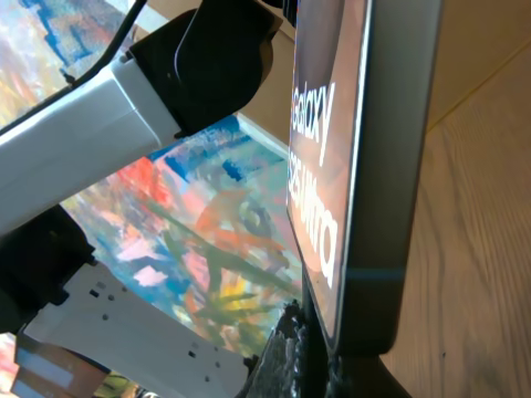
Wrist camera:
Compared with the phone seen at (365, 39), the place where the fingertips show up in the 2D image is lower.
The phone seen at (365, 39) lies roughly 74 mm from the fingertips.
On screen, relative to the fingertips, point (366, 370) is lower.
